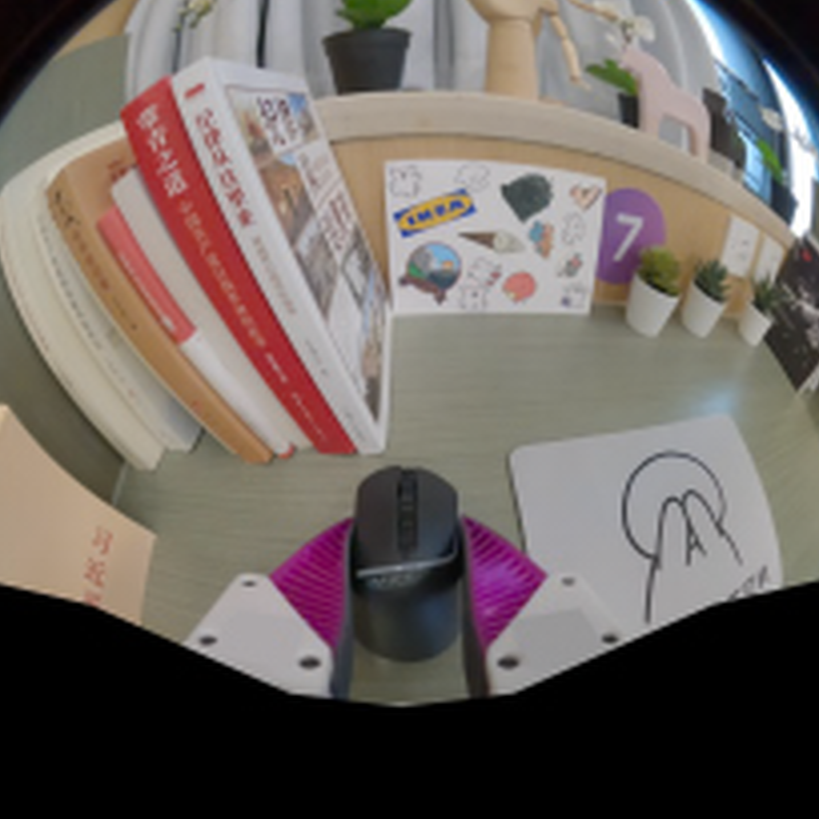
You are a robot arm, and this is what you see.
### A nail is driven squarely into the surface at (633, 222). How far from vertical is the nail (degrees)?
88

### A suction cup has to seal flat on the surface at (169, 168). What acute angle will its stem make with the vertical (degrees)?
88

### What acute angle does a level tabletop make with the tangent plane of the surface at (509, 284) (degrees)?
80

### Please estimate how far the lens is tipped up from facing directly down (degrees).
39

